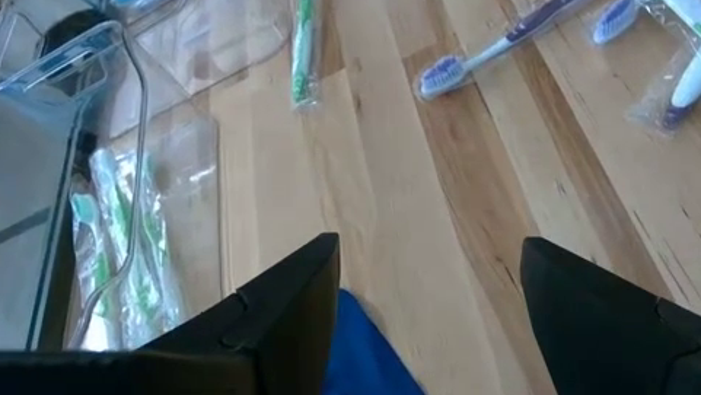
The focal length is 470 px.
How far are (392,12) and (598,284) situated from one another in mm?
336

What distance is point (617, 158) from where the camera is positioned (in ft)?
0.786

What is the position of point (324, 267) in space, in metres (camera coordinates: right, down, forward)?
(-0.005, 0.013, 0.088)

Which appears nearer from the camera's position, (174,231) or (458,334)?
(458,334)

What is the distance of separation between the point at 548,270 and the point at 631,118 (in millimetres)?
204

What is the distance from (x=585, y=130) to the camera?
254mm

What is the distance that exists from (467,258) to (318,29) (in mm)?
244

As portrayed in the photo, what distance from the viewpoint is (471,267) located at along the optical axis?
0.835 ft

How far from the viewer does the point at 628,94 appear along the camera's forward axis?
25.0 centimetres

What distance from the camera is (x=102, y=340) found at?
0.348 metres

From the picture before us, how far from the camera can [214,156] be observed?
0.395 m

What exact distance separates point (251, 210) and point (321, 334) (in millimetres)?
269

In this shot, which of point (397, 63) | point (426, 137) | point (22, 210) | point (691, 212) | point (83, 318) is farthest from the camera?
point (22, 210)

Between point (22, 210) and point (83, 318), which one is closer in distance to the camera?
point (83, 318)

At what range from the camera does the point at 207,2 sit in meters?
0.509

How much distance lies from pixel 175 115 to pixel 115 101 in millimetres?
81

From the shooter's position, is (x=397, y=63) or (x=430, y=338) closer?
(x=430, y=338)

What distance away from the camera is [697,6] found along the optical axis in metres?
0.232

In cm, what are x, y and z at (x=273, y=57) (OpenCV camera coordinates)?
(-6.7, -12.3, 41.7)

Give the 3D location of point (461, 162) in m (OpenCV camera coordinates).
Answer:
(0.068, -0.022, 0.285)

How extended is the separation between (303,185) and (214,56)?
0.201m

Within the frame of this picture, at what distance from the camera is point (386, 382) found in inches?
9.82

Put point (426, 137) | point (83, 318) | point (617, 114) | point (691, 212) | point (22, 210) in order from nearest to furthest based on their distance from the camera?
point (691, 212) → point (617, 114) → point (426, 137) → point (83, 318) → point (22, 210)
